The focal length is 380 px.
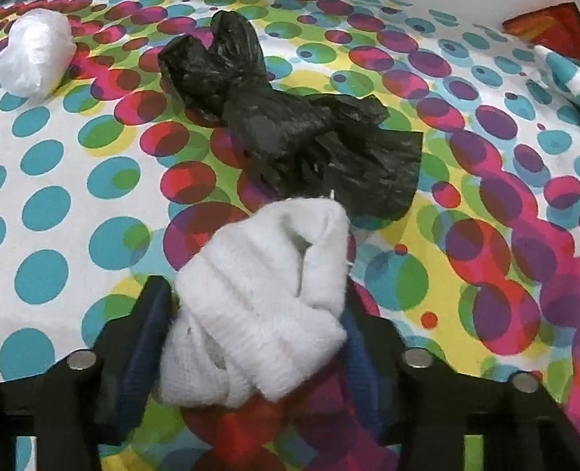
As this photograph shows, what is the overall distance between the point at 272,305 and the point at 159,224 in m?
0.07

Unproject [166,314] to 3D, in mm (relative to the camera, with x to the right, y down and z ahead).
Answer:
(-34, 23, 102)

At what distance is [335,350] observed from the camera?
3.94 inches

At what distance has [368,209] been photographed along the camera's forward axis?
0.14 m

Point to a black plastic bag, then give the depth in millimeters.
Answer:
[281, 120], 130 millimeters

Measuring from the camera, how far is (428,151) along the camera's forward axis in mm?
173

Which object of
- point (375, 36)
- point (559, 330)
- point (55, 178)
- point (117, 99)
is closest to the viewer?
point (559, 330)

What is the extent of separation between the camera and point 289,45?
0.21 meters

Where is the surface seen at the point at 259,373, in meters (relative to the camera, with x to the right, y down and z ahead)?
(-0.007, 0.035, 0.093)

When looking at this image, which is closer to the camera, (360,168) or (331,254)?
(331,254)

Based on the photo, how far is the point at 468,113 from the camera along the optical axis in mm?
191

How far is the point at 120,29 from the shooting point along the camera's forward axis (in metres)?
0.22

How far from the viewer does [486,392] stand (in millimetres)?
75

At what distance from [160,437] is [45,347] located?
2.05 inches

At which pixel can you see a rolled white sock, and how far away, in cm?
(269, 314), 9.5 cm

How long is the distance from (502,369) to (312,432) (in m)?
0.07

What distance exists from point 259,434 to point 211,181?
100 millimetres

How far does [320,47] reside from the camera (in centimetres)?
21.5

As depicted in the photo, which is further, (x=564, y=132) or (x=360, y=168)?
(x=564, y=132)

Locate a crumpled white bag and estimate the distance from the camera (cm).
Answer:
[35,58], 15.7 cm
